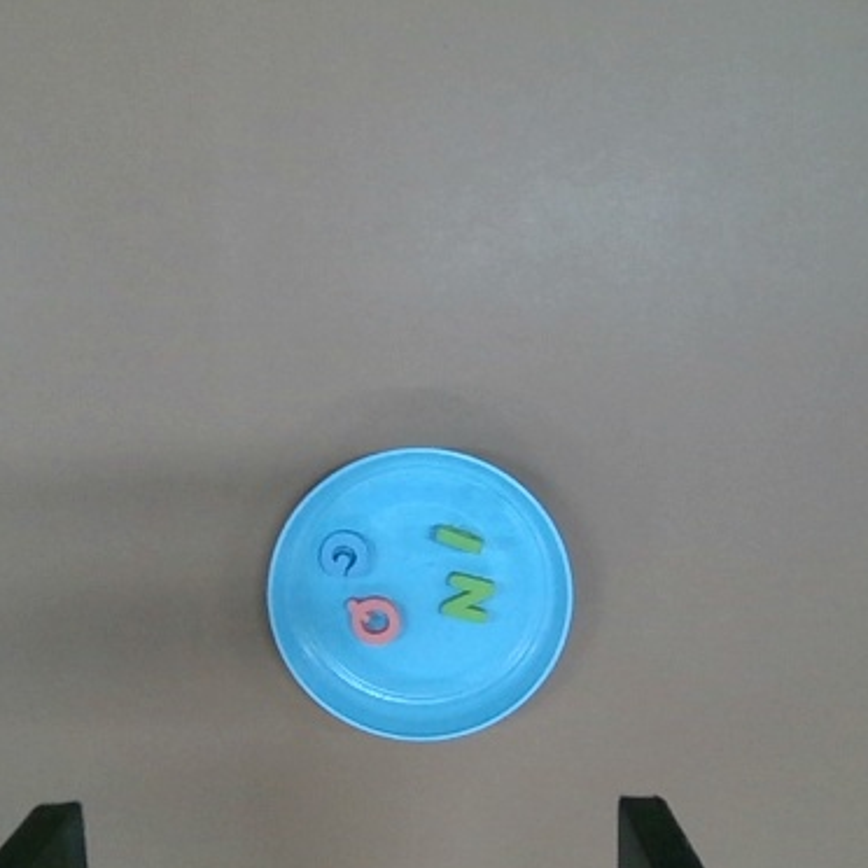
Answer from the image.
the blue plate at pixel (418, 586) z-depth	60.6 centimetres.
the blue plate offset from gripper (L/R)	Right: 2.0 centimetres.
